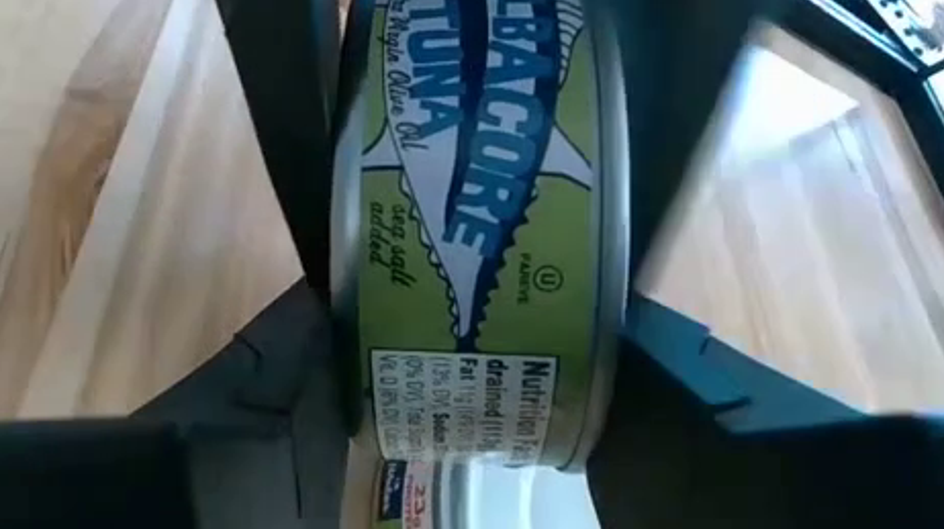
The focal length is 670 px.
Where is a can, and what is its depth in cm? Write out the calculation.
Position in the image: (481, 209)
Edge pixels: (332, 210), (628, 210)
Size in pixels = 628 - 332 = 296 px
Actual size ~ 3.4 cm
Distance = focal length * actual size / size in pixels = 670 * 3.4 / 296 = 7.7 cm
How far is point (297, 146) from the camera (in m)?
0.08
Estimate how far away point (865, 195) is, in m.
0.38
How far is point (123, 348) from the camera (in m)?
0.14
